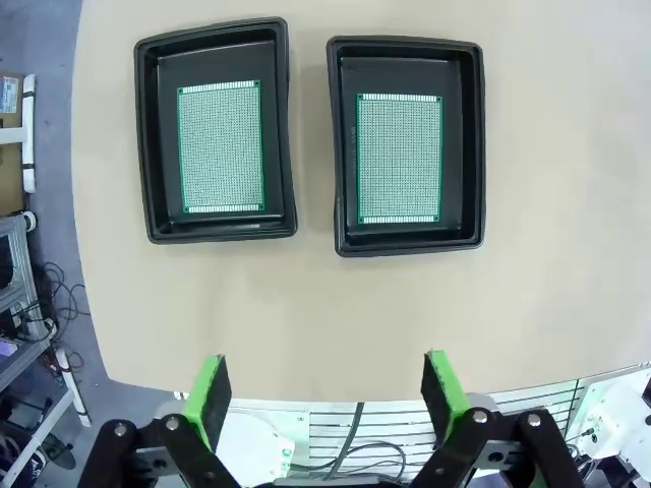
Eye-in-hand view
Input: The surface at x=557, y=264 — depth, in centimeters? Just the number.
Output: 36.3
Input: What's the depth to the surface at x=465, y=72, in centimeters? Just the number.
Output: 28.9
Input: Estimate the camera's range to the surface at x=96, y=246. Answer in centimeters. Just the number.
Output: 34.4
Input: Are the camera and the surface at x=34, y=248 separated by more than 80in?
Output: No
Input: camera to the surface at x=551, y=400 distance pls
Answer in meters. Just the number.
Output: 0.596
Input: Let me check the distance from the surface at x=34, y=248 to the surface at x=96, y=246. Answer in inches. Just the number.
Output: 53.1
